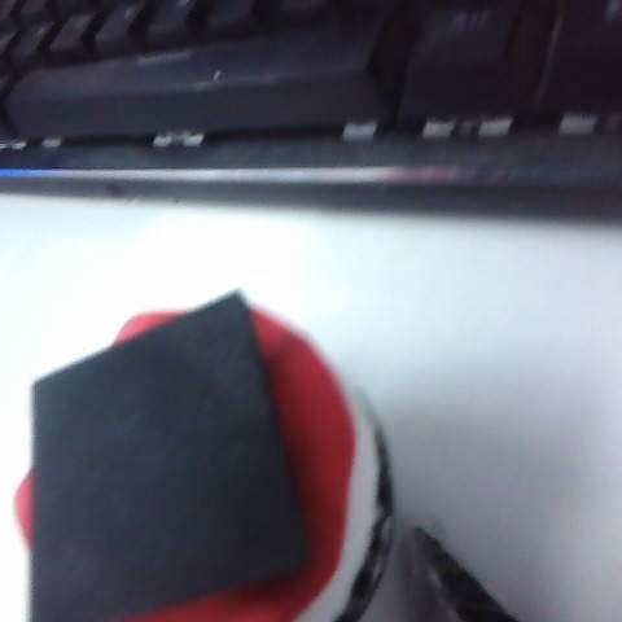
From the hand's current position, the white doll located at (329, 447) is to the right.
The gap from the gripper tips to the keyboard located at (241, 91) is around 3.6 inches.
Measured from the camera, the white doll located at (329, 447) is 2.8 inches away.
